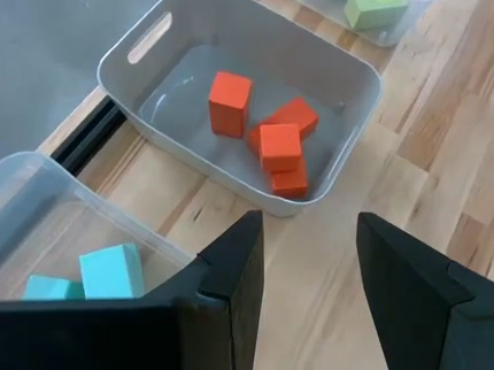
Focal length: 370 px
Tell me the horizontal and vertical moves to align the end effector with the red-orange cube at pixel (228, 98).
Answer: Left 2.3 inches; up 0.2 inches.
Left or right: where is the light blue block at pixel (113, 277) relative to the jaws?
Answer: Left.
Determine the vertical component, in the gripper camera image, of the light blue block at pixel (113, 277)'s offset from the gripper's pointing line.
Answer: Down 4.0 inches.
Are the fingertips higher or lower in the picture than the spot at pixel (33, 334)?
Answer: Higher.
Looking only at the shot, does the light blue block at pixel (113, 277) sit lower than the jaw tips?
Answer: Yes.
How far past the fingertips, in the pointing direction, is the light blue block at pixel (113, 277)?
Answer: 4.5 inches.
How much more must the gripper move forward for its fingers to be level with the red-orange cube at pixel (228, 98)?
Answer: 8.0 inches.
